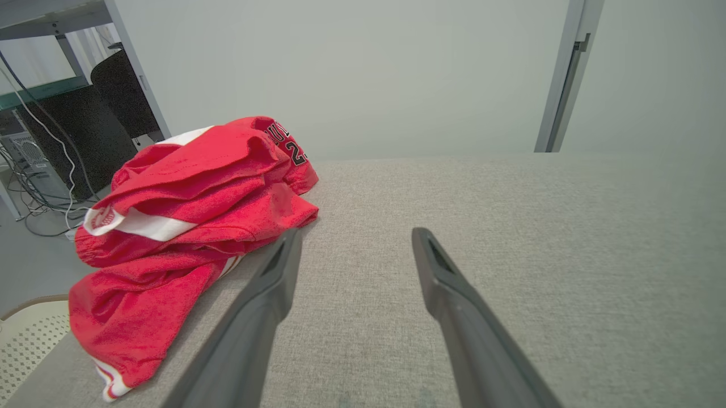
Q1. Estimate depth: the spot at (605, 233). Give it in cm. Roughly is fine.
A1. Roughly 24 centimetres.

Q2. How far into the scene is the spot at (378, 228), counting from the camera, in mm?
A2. 277 millimetres.

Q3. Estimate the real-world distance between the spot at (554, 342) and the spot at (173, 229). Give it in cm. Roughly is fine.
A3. roughly 27 centimetres

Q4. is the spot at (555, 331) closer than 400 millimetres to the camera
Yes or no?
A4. yes

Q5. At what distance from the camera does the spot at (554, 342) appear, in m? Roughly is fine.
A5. Its depth is about 0.17 metres.

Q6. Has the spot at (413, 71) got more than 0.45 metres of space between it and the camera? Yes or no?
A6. yes

